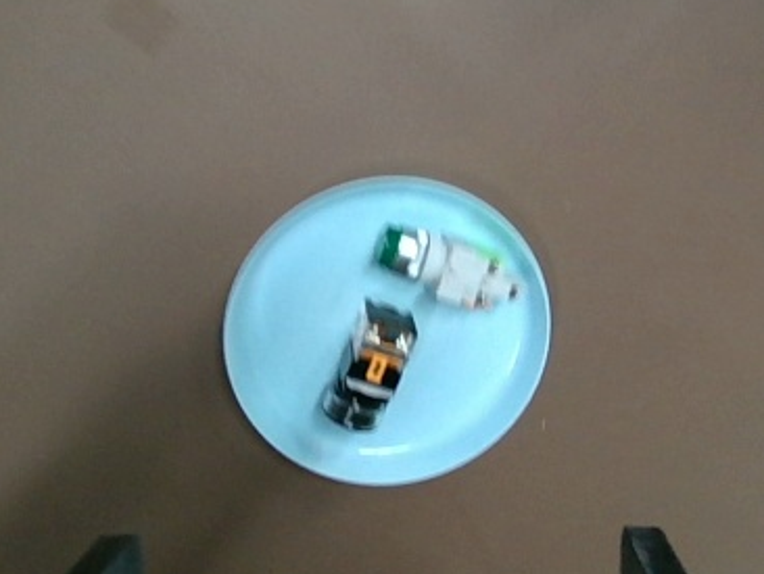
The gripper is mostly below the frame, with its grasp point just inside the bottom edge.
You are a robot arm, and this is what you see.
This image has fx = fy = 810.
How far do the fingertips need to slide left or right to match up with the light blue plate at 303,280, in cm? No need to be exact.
7 centimetres to the left
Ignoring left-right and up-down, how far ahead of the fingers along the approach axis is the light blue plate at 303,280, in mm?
289 millimetres
